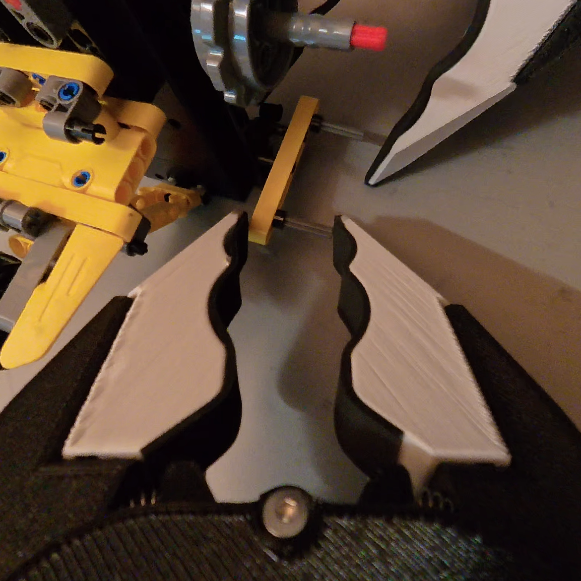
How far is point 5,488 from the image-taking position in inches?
2.40

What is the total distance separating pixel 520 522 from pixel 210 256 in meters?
0.085

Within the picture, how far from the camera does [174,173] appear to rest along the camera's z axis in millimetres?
170

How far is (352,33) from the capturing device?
0.088 meters

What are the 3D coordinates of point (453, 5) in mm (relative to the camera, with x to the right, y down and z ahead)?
(86, -151, 197)

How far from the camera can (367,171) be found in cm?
17.8

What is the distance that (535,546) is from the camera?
0.181 ft

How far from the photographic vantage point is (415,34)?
0.196m

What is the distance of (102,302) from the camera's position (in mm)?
180

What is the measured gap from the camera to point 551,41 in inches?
4.53

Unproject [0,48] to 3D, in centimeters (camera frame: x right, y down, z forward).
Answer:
(-8.1, -6.8, 10.7)

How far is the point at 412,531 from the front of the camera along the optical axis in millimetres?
53

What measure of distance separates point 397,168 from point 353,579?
148mm

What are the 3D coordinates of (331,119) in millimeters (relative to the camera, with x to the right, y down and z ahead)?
(20, -85, 189)
